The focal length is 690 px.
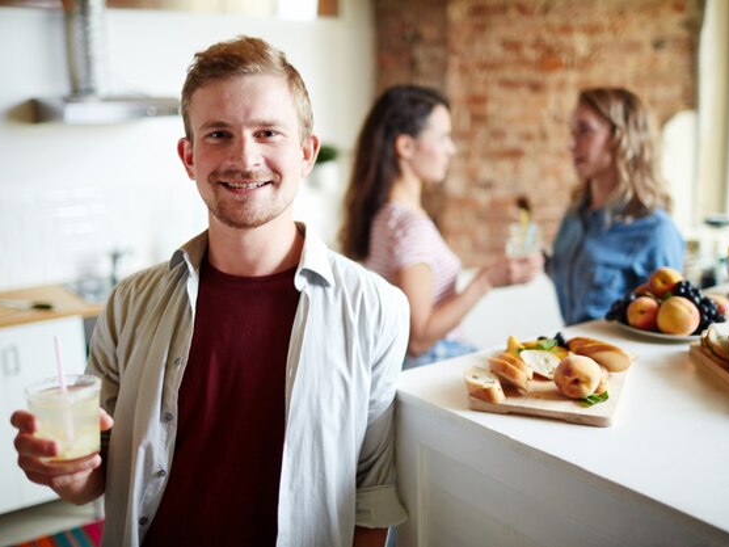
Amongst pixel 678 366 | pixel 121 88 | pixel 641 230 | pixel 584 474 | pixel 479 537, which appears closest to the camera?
pixel 584 474

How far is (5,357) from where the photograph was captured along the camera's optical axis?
273 cm

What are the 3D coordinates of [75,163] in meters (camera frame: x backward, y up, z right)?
(-3.33, 0.53, -1.40)

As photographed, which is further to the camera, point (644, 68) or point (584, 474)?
point (644, 68)

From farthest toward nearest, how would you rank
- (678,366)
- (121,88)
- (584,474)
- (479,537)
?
(121,88), (678,366), (479,537), (584,474)

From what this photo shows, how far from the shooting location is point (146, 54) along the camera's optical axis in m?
3.48

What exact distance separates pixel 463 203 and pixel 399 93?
161 cm

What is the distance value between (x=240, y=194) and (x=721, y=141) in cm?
349

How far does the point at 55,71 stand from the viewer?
10.6 ft

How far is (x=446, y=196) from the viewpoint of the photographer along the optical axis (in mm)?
3878

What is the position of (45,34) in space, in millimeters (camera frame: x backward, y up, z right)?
(-3191, 1109, -1484)

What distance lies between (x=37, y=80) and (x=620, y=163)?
8.49ft

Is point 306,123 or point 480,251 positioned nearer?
point 306,123

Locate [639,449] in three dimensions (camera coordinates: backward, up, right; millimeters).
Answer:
(-1066, -267, 417)

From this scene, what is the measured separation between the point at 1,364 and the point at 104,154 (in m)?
1.18

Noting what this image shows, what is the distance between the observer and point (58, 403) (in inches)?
42.2

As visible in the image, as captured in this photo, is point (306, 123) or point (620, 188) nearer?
point (306, 123)

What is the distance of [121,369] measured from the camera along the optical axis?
135 centimetres

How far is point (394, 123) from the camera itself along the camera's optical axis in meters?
2.33

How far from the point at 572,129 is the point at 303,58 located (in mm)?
2008

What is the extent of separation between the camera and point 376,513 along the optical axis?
1.32 metres

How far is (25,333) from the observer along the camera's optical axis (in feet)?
9.06

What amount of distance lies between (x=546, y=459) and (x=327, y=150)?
9.94 feet
